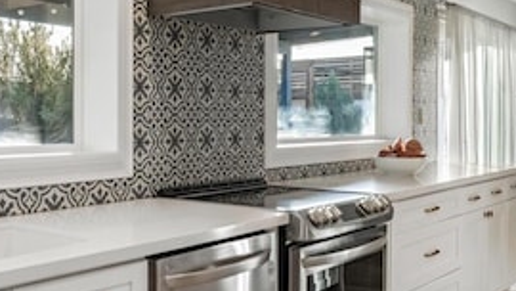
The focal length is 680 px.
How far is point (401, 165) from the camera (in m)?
3.912
